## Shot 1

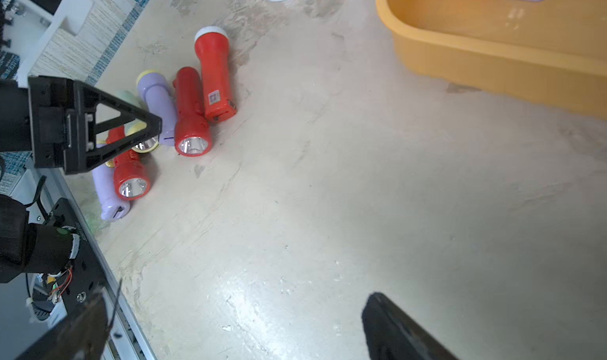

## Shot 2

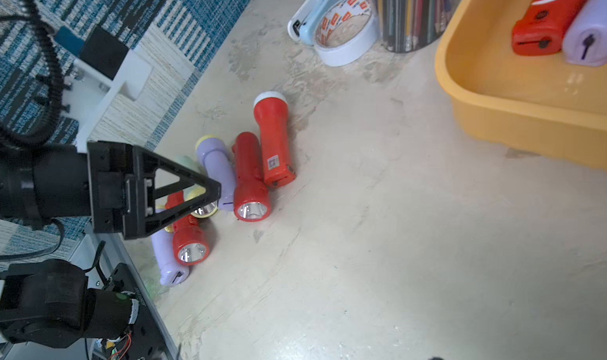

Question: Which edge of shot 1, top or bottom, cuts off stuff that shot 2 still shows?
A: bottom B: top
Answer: B

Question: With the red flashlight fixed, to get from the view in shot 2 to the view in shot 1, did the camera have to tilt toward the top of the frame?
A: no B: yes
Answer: A

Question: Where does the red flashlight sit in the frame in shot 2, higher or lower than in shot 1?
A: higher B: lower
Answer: B

